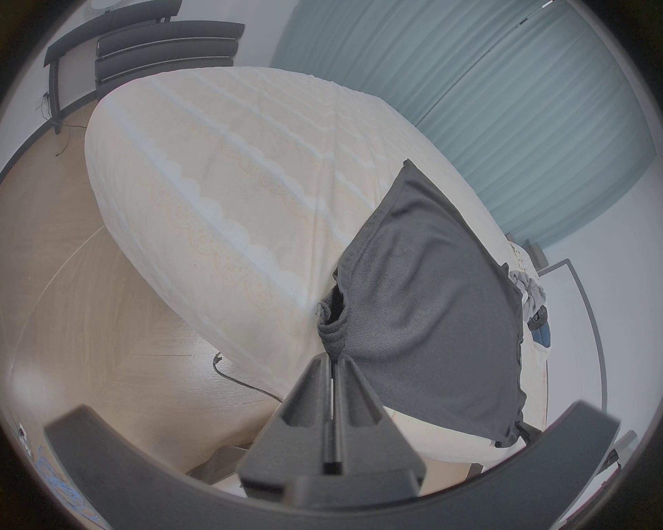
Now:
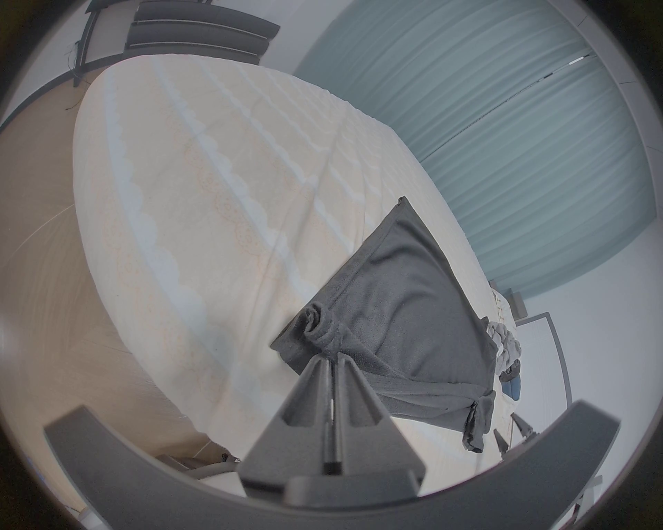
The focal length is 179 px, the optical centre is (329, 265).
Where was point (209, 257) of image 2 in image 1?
[269, 221]
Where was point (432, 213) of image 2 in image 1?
[437, 172]
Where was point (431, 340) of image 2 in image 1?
[456, 279]
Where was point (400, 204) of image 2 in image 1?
[405, 166]
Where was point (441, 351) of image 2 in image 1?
[468, 290]
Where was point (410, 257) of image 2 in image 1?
[424, 211]
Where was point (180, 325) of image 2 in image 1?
[258, 275]
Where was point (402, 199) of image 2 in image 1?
[406, 161]
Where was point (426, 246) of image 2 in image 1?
[436, 200]
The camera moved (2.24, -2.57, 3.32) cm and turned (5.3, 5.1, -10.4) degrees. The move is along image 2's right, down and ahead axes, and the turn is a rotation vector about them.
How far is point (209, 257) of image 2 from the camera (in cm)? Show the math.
In image 1: (269, 221)
Lens distortion: too large to triangulate
Depth by eye ≈ 9.9 cm
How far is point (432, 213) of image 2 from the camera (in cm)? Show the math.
In image 1: (437, 172)
Lens distortion: too large to triangulate
Depth by eye ≈ 53.4 cm
